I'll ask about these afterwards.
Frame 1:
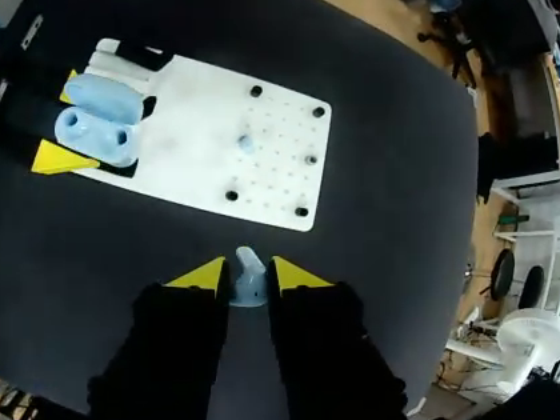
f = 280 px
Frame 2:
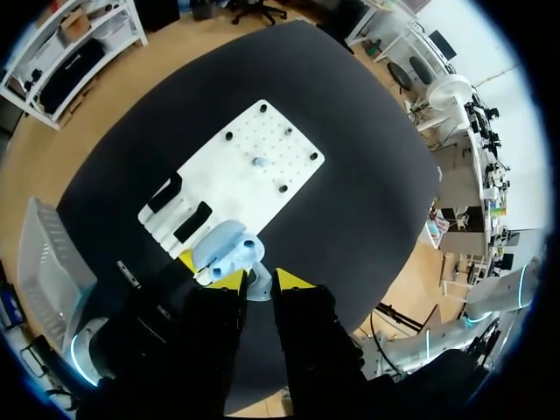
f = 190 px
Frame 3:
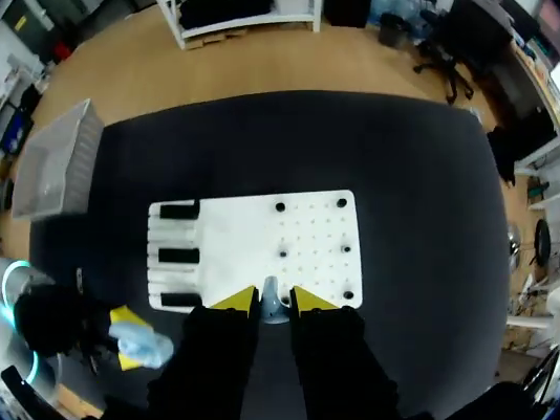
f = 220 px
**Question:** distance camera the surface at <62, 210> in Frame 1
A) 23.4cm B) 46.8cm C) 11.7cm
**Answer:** A

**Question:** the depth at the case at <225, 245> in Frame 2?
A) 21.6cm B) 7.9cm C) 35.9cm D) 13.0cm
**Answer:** D

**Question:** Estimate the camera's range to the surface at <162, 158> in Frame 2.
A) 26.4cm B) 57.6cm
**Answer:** A

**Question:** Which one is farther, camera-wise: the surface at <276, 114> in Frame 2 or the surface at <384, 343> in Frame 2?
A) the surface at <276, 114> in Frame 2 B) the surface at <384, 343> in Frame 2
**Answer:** B

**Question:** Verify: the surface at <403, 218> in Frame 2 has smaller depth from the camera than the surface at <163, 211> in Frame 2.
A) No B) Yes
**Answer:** A

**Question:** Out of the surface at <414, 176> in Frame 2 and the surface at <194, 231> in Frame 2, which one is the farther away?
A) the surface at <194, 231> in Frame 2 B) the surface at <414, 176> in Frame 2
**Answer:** B

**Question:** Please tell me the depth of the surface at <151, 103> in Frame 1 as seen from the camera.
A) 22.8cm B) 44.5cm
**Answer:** A

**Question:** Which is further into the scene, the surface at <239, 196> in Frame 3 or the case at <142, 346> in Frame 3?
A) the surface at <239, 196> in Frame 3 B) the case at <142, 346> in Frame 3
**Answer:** A

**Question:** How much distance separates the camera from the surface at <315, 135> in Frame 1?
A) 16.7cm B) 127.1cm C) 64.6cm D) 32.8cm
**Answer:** D

